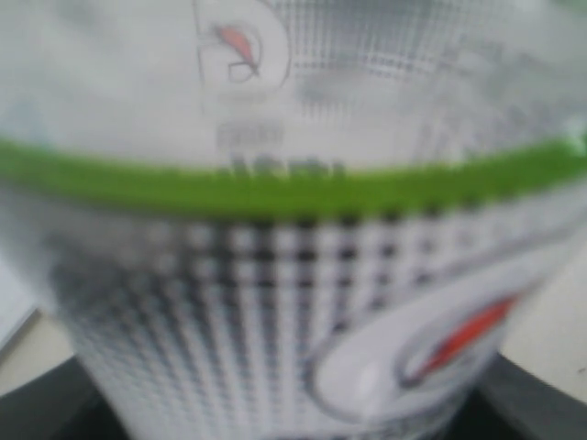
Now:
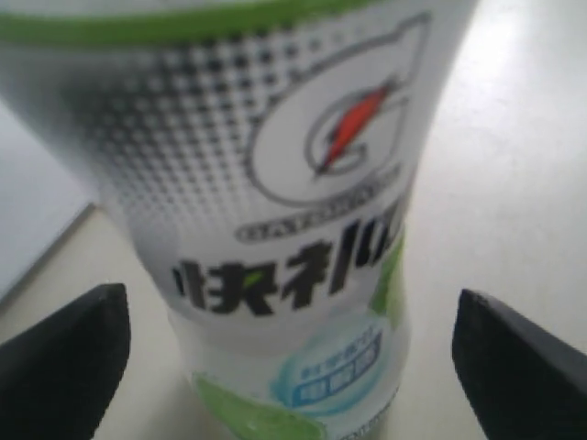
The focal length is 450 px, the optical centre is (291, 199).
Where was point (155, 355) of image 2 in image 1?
out of view
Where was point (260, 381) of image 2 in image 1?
out of view
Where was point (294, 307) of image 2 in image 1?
out of view
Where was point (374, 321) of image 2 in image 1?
out of view
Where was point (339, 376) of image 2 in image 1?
out of view
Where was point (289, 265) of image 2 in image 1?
out of view
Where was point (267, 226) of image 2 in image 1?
moved
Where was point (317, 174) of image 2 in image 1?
moved
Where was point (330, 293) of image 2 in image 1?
out of view
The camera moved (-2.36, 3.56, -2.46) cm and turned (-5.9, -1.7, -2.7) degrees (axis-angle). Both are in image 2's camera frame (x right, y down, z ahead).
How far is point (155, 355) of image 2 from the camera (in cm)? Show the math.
Same point in image 1: out of view, so can't triangulate
Depth by eye ≈ 16.4 cm
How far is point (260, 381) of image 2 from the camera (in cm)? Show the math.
Same point in image 1: out of view, so can't triangulate
Depth by eye ≈ 9.5 cm
